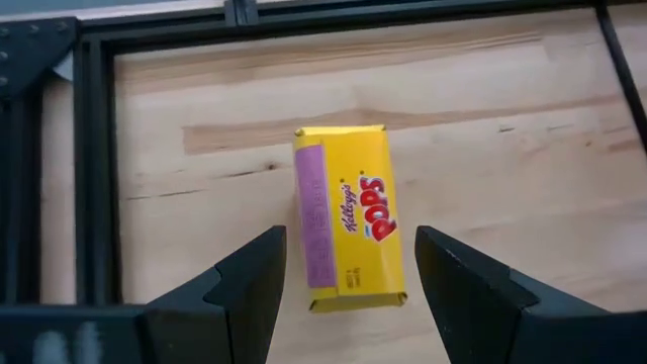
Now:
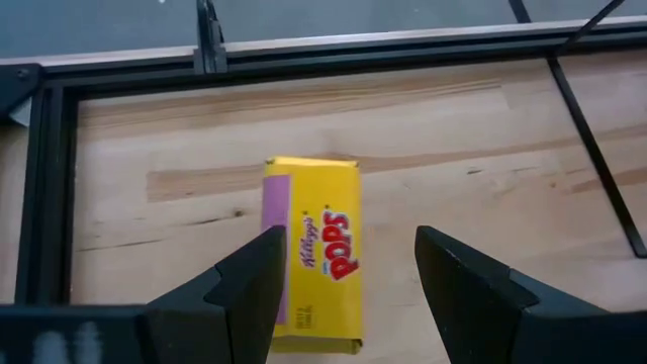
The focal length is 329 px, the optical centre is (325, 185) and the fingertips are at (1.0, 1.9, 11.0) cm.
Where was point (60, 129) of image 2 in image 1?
[100, 84]
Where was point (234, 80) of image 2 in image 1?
[265, 33]
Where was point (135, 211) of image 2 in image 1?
[174, 163]
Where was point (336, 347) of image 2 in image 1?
[383, 301]
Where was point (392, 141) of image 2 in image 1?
[424, 97]
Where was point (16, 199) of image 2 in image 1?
[67, 148]
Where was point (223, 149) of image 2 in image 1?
[256, 103]
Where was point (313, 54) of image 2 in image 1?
[344, 5]
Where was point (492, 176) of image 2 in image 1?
[524, 134]
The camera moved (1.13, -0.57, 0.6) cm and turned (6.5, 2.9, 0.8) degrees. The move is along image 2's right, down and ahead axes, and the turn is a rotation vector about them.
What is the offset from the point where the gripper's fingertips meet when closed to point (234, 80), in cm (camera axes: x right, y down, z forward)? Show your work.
In image 1: (265, 33)
Lens distortion: small
Without the rotation = (265, 33) rotated by (-6.5, -2.9, -0.8) degrees = (249, 76)
Parallax in x = 249 - 234 = 15 px
Pixels from centre = 249 - 325 = -76 px
Depth = (focal length * move right - pixels from centre * move ahead) / parallax = (329 * 1.13 - (-76) * 0.6) / 15 = (371.77 - (-45.6)) / 15 = 417.37 / 15 = 27.8 cm
Right of the camera = (x - centre x) * depth / focal length = (234 - 325) * 27.8 / 329 = -7.7 cm
Down from the camera = (y - centre y) * depth / focal length = (80 - 185) * 27.8 / 329 = -8.9 cm
Offset = (right, down, depth) - fingertips = (-7.7, -8.9, 27.8) - (1.0, 1.9, 11.0) = (-8.7, -10.8, 16.8) cm
Would the fingertips close on that exact spot? no
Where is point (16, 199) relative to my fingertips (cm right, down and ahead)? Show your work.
In image 1: (67, 148)
Lens distortion: small
Without the rotation = (67, 148) rotated by (-6.5, -2.9, -0.8) degrees = (40, 189)
Parallax in x = 40 - 16 = 24 px
Pixels from centre = 40 - 325 = -285 px
Depth = (focal length * move right - pixels from centre * move ahead) / parallax = (329 * 1.13 - (-285) * 0.6) / 24 = (371.77 - (-171)) / 24 = 542.77 / 24 = 22.6 cm
Right of the camera ~ -21.6 cm
Down from the camera ~ 1.0 cm
Offset = (right, down, depth) - fingertips = (-21.6, 1.0, 22.6) - (1.0, 1.9, 11.0) = (-22.6, -0.9, 11.6) cm
Would the fingertips close on that exact spot? no
